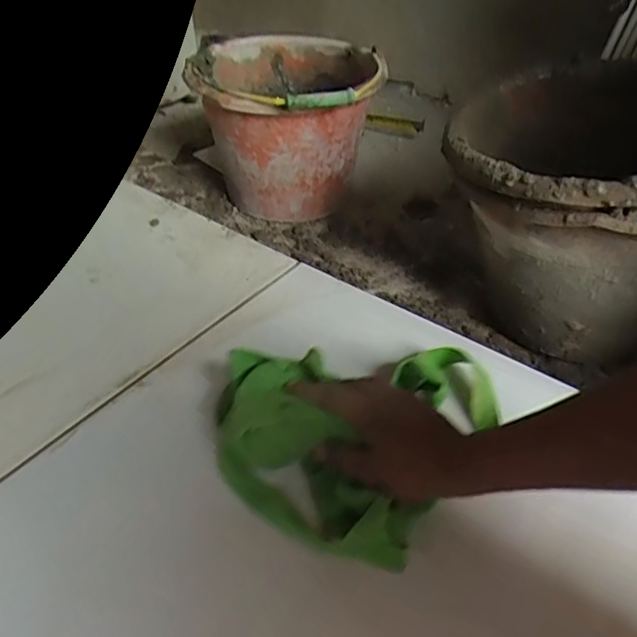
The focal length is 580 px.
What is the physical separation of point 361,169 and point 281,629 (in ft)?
2.510

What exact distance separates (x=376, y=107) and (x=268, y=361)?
0.838m

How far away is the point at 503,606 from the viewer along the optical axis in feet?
1.366

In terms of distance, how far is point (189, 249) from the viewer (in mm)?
735

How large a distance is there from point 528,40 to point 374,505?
35.05 inches

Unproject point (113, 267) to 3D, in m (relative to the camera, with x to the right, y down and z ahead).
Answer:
(-0.247, -0.061, 0.701)

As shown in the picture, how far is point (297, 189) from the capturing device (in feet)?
2.715

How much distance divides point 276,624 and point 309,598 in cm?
2.8

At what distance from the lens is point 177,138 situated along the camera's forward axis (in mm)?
1096

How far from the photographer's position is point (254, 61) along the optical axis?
92.1 cm

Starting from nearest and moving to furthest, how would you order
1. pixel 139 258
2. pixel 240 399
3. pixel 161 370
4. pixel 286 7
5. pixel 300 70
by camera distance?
1. pixel 240 399
2. pixel 161 370
3. pixel 139 258
4. pixel 300 70
5. pixel 286 7

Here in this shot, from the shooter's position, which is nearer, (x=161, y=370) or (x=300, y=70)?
(x=161, y=370)

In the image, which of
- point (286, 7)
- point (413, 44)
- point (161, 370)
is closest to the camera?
point (161, 370)

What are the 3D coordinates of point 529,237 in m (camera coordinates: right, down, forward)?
(0.189, -0.072, 0.522)

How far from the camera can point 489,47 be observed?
1.094 metres

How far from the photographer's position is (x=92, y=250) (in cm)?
71.4

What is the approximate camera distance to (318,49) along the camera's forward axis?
36.18 inches

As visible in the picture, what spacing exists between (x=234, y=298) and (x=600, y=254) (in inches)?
14.99

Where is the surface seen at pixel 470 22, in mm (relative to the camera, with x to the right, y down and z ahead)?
(280, -546, 1077)

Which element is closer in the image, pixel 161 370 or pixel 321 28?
pixel 161 370

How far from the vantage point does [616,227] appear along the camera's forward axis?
1.496 ft

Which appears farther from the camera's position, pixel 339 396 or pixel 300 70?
pixel 300 70

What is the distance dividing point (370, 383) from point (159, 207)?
1.551 ft
